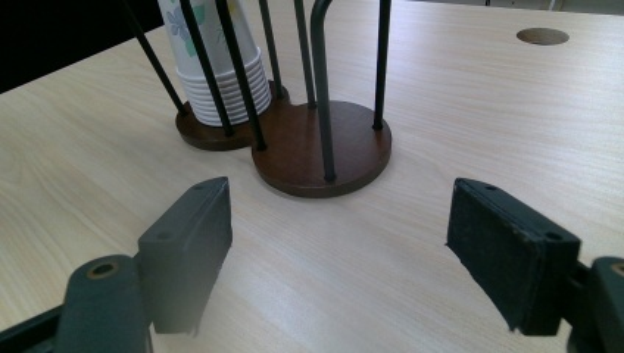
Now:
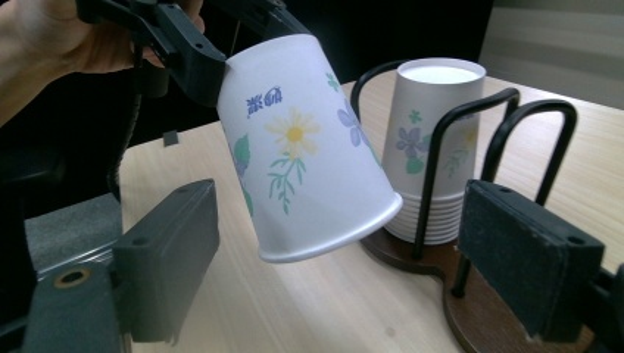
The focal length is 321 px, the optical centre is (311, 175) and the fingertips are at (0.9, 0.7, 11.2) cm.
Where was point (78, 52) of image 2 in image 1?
out of view
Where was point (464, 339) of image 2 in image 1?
[268, 178]
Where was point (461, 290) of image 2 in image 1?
[263, 145]
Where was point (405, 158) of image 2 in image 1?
[182, 41]
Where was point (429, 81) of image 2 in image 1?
out of view
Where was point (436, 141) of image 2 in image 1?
[189, 16]
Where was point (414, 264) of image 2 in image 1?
[228, 139]
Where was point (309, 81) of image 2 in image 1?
out of view
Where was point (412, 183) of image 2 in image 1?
[196, 65]
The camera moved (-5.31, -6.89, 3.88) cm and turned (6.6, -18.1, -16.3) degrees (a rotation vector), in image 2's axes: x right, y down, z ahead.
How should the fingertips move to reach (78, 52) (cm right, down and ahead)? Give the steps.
In image 1: out of view, so can't triangulate
Estimated depth ≈ 23.2 cm
Right of the camera ≈ -17.0 cm
Down from the camera ≈ -9.1 cm
From the fingertips = (right, down, depth) - fingertips = (-17.0, -9.1, 23.2) - (0.9, 0.7, 11.2) = (-17.9, -9.8, 12.0) cm
Between the fingers? no
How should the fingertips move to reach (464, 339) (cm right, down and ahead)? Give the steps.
In image 1: (268, 178)
Lens distortion: small
Corrected for the turn = (268, 178) rotated by (-6.6, 18.1, 16.3) degrees = (365, 217)
Shift in y = 217 - 339 = -122 px
Pixels from centre = 217 - 175 = 42 px
Depth = (focal length * move down - pixels from centre * move ahead) / shift = (321 * (-6.89) - 42 * 3.88) / (-122) = (-2211.69 - 162.96) / (-122) = -2374.65 / (-122) = 19.5 cm
Right of the camera = (x - centre x) * depth / focal length = (464 - 311) * 19.5 / 321 = 9.3 cm
Down from the camera = (y - centre y) * depth / focal length = (339 - 175) * 19.5 / 321 = 10.0 cm
From the fingertips = (right, down, depth) - fingertips = (9.3, 10.0, 19.5) - (0.9, 0.7, 11.2) = (8.4, 9.3, 8.3) cm
Between the fingers? no
